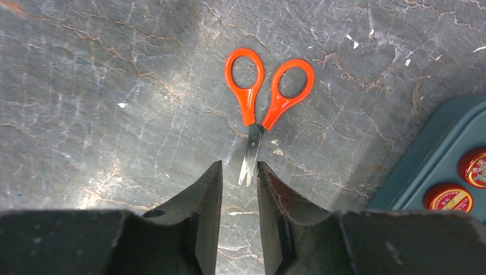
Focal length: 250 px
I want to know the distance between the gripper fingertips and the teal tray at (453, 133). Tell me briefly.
11.3 cm in a straight line.
